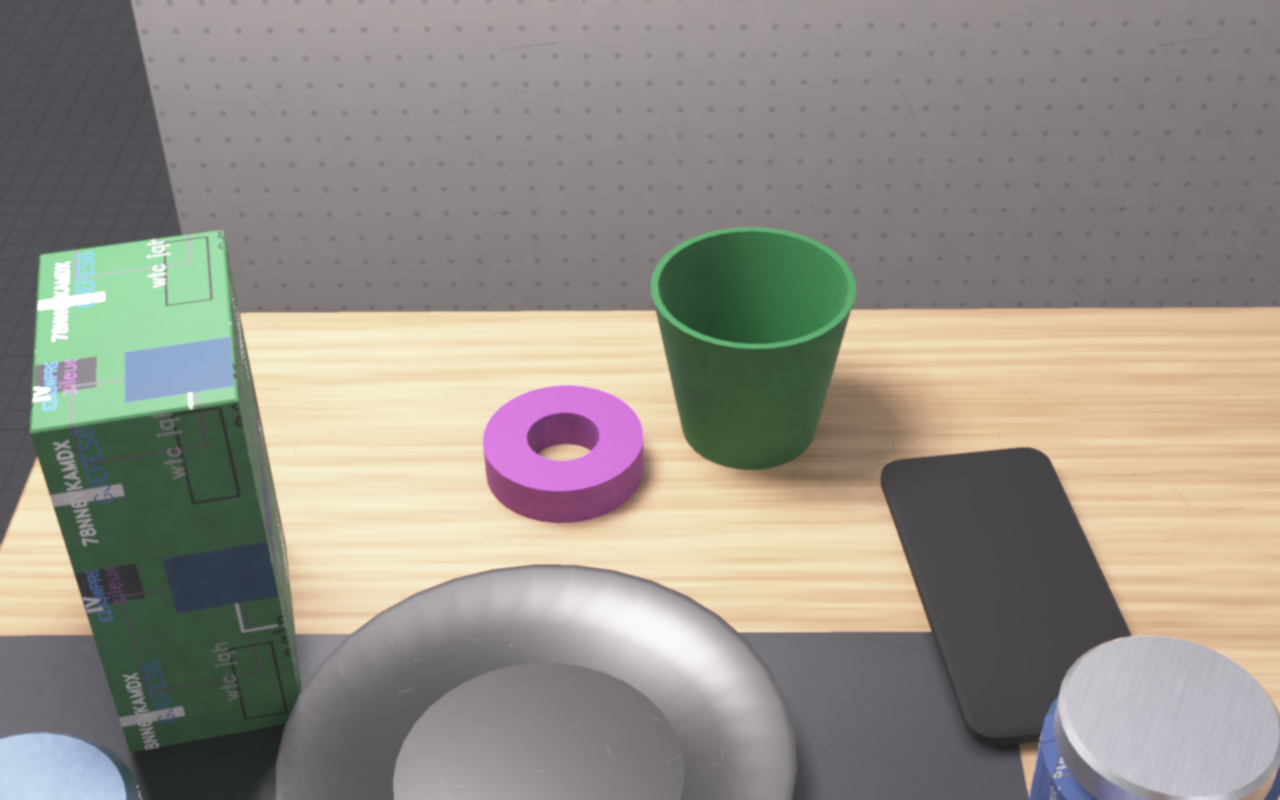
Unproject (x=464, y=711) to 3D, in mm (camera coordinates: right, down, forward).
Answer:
(-67, 119, 678)

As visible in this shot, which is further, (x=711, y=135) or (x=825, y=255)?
(x=711, y=135)

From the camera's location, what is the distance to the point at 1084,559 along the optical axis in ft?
2.392

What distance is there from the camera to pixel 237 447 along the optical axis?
0.589 meters

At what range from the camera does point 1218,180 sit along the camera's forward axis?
1.047 m

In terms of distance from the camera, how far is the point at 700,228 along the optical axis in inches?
42.27

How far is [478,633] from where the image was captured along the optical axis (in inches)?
27.56

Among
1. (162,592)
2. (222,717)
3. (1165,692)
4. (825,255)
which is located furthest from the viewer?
(825,255)

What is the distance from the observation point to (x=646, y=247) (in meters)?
1.083

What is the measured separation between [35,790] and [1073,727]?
0.350 metres

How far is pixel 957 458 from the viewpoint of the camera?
77.8 cm

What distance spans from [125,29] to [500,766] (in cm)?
252.6

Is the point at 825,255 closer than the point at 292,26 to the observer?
Yes

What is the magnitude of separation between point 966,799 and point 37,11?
2.719 m

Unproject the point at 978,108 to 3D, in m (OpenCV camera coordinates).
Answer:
(0.194, -0.167, 1.018)

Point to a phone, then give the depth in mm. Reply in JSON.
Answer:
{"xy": [1000, 581], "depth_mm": 720}

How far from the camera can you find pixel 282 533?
736 millimetres

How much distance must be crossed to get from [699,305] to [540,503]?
0.119m
